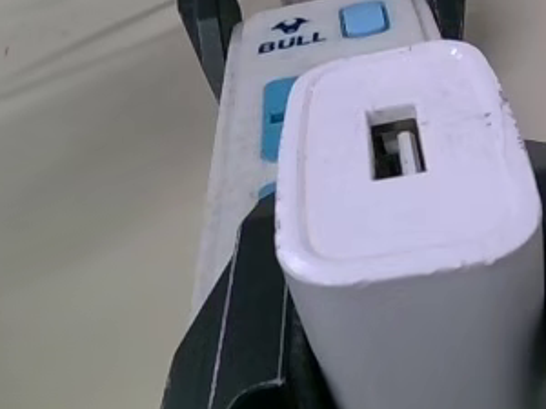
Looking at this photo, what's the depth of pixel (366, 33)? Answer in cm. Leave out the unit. 17.6
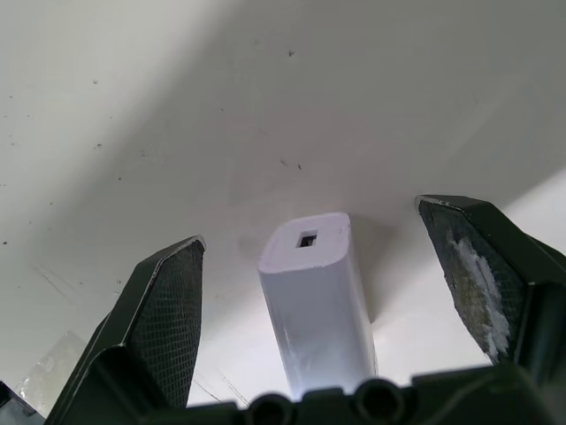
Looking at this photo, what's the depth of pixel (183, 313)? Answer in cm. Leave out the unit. 8.6
